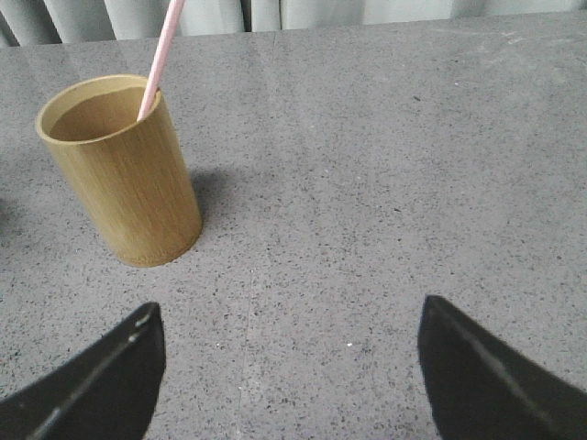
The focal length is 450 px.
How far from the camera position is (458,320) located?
9.8 cm

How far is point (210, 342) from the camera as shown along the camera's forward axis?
1.034 ft

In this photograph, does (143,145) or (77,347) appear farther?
(77,347)

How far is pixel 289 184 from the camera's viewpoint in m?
0.420

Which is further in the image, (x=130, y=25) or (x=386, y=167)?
(x=130, y=25)

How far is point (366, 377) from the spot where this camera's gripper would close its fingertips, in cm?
19.5

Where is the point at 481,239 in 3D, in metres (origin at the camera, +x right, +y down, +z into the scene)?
(0.151, 0.024, 0.359)

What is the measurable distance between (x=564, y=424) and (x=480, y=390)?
0.021 m

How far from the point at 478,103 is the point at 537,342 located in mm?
277

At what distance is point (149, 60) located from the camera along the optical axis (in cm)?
60.6

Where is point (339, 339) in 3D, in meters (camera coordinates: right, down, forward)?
(0.034, 0.089, 0.309)

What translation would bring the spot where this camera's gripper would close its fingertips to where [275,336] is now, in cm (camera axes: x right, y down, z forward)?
(-1.3, 5.7, 19.8)

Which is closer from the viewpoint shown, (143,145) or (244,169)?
(143,145)

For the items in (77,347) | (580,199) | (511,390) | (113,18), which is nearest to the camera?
(511,390)

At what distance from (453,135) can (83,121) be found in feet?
1.098

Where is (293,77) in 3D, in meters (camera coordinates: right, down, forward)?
(0.003, -0.160, 0.551)

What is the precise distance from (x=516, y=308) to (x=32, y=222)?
1.327 feet

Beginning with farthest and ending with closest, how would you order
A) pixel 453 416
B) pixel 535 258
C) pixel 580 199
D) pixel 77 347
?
pixel 580 199, pixel 535 258, pixel 77 347, pixel 453 416

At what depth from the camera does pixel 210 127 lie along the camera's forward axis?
0.492 meters

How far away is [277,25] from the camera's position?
64.2cm

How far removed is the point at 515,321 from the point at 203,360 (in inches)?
8.37

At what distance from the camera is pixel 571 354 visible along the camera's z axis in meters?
0.289

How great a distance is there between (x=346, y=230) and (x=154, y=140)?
0.169 metres

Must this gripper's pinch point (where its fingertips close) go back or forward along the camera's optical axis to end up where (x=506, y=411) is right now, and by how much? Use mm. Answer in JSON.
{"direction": "back", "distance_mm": 43}

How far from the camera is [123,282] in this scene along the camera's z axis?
355 mm

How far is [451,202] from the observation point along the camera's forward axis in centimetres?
38.9

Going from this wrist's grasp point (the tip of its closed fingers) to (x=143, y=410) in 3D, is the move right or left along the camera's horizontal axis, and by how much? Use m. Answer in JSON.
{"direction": "left", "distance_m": 0.034}
